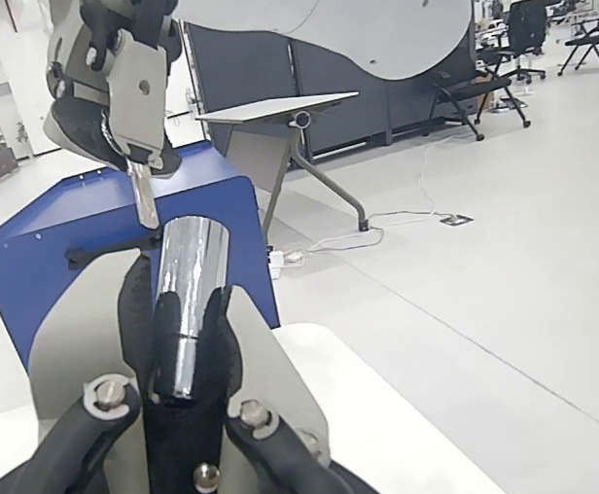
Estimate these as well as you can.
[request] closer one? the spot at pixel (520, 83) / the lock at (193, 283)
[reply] The lock at (193, 283) is closer to the camera.
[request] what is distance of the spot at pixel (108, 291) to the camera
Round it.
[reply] Roughly 10cm.
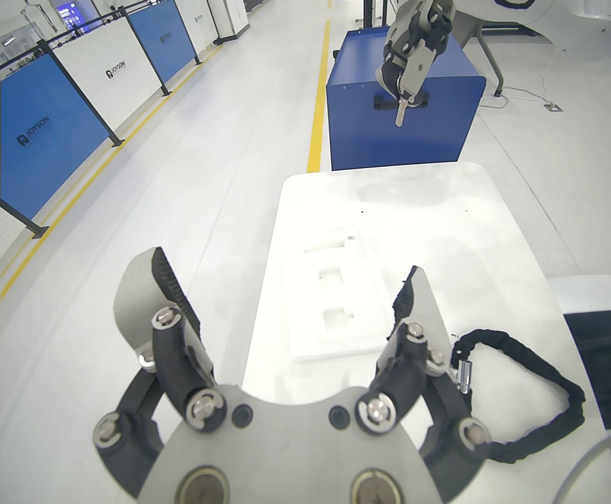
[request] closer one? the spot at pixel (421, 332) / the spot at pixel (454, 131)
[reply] The spot at pixel (421, 332) is closer to the camera.
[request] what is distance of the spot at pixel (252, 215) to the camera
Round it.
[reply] Roughly 157cm.
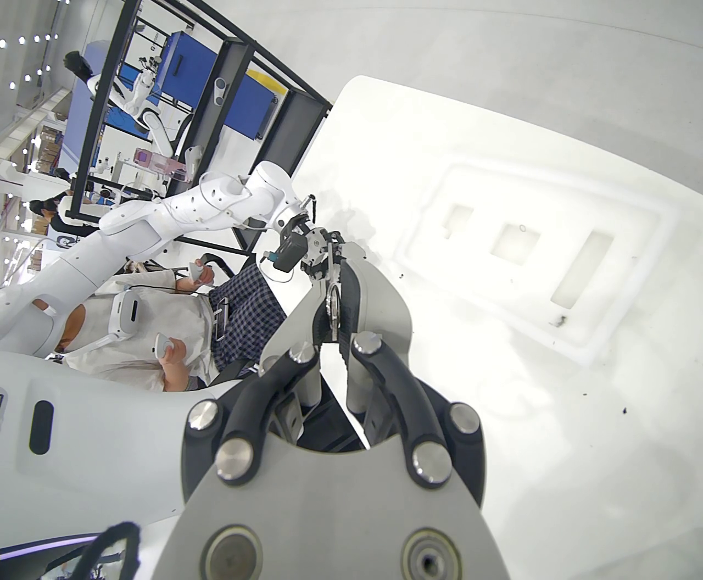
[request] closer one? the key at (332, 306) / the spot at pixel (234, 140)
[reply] The key at (332, 306) is closer to the camera.
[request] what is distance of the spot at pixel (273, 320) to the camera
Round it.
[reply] Roughly 85cm.
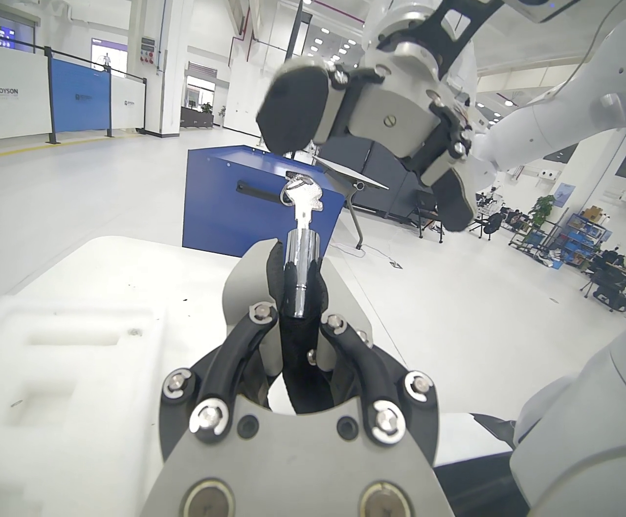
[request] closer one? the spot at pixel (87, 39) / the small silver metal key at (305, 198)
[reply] The small silver metal key at (305, 198) is closer to the camera.
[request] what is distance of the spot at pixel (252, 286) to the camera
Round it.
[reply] Roughly 10cm.
